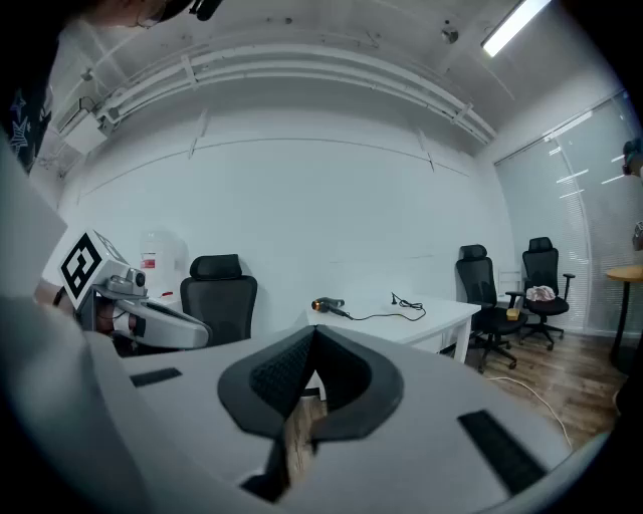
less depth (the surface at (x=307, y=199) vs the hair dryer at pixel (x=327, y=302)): the hair dryer at pixel (x=327, y=302)
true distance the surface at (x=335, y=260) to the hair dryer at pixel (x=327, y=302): 324 millimetres
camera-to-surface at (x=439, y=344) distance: 1222 millimetres
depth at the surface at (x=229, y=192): 1017 millimetres
